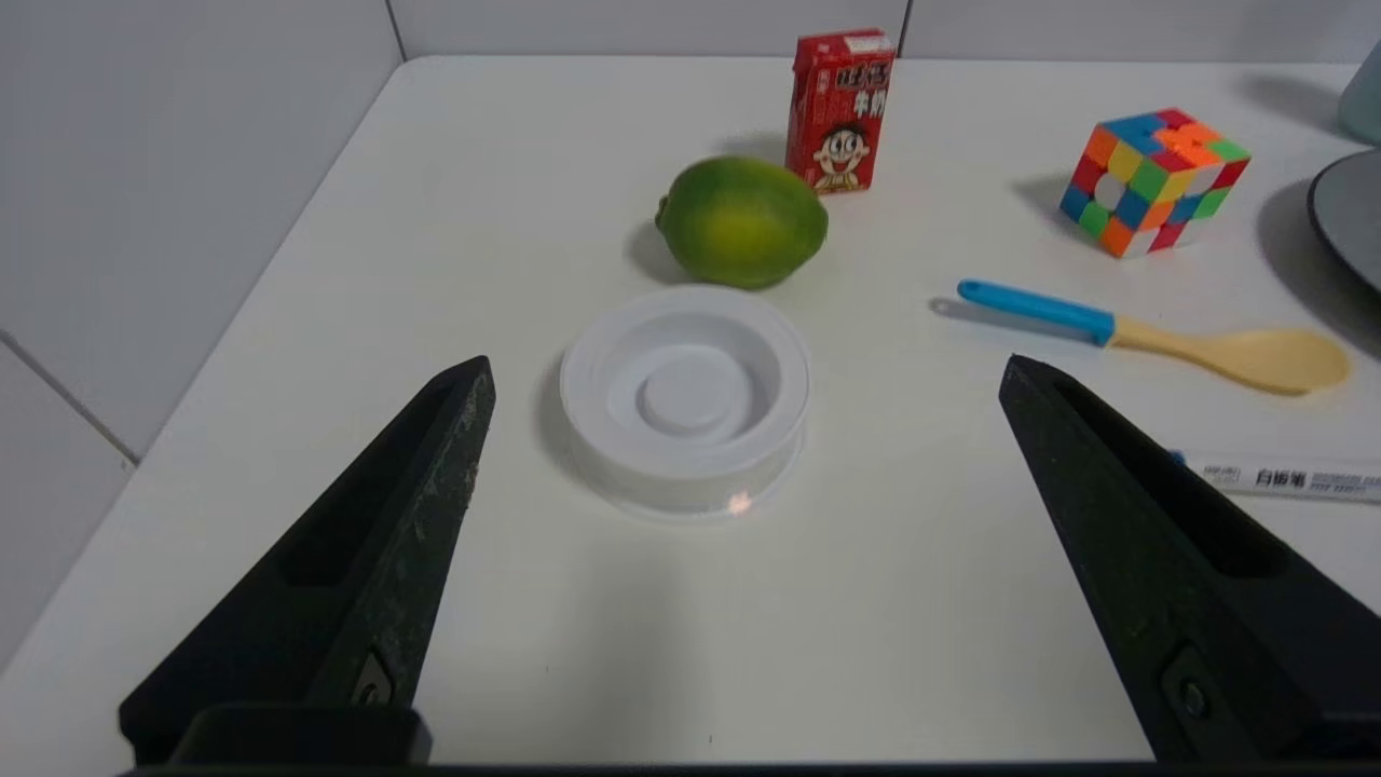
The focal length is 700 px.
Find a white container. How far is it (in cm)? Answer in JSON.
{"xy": [687, 365], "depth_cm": 31.5}
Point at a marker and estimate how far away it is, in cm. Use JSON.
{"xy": [1239, 473], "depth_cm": 27.9}
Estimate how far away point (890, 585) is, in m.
0.265
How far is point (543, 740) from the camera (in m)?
0.231
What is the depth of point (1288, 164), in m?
0.454
